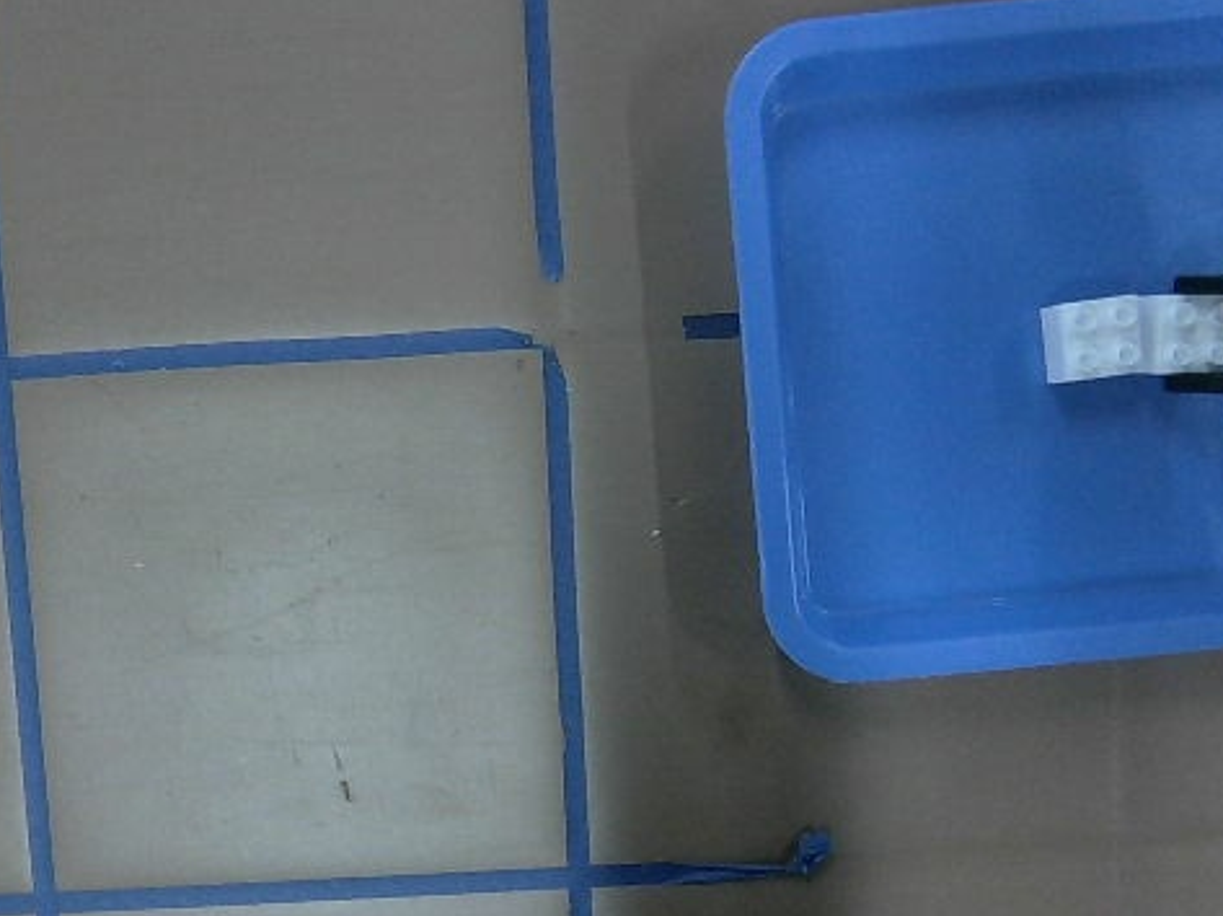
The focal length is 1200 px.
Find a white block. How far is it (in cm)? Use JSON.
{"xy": [1133, 335], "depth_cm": 48.9}
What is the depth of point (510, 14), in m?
0.505
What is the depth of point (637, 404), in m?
0.519
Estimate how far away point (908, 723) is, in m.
0.528
